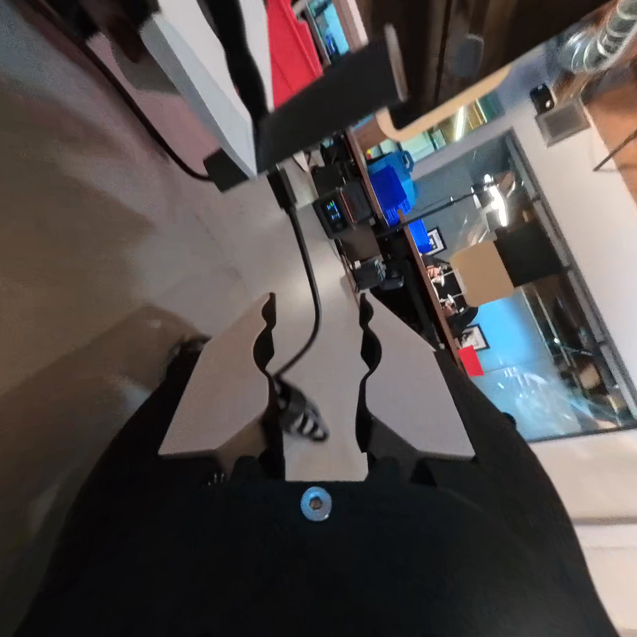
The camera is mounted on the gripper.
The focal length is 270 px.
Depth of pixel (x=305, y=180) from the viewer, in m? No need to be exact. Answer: 0.49
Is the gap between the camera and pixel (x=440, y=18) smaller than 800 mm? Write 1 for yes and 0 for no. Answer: 1
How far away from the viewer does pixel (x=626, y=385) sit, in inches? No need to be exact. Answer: 116
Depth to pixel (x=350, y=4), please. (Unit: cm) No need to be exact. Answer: 37
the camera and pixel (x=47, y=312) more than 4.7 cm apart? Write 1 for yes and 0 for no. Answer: 1
